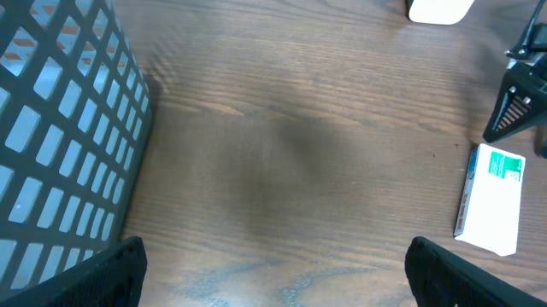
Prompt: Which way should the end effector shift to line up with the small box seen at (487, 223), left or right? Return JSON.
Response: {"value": "right"}

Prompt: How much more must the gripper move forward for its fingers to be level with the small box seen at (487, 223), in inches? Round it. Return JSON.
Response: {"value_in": 7}

